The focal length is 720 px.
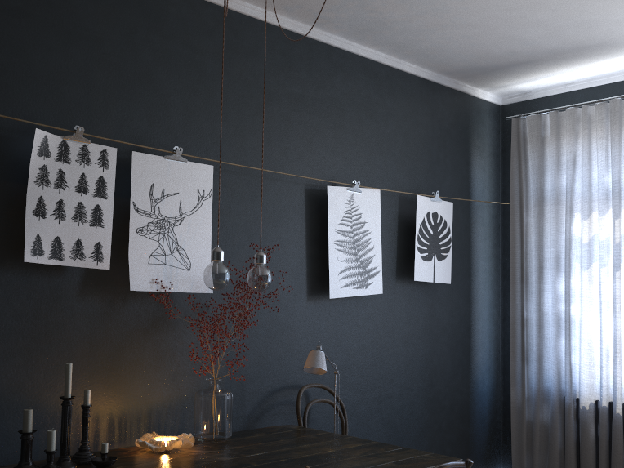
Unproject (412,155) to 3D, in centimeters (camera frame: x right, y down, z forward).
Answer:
(68, -53, 494)

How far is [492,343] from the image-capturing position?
5.49m

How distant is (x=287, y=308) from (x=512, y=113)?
2683 mm

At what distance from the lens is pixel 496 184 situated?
5634 mm

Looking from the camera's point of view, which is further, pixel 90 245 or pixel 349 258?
pixel 349 258

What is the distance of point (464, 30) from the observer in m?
4.30

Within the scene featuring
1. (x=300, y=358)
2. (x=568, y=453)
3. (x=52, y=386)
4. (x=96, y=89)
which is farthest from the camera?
(x=568, y=453)

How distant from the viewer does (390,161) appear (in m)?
4.78

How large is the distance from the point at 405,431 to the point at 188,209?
7.27 ft

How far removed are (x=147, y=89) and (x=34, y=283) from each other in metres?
1.08

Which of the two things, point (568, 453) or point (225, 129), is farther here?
point (568, 453)

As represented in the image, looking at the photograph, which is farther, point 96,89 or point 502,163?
point 502,163

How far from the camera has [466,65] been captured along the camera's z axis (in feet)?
16.2

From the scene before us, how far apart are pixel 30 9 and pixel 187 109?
33.7 inches

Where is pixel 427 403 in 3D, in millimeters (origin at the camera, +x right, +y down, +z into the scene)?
(790, 1156, 4918)

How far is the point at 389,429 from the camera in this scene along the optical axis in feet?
15.2

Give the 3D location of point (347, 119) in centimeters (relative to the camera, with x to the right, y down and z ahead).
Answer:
(22, -71, 452)

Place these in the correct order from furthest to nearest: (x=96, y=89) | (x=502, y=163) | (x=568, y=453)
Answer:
(x=502, y=163) → (x=568, y=453) → (x=96, y=89)

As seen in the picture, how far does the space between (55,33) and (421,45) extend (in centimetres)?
227

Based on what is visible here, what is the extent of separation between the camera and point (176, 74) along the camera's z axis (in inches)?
145

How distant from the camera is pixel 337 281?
4.25m

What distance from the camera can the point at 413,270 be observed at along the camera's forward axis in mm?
4886

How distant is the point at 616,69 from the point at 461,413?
264 cm
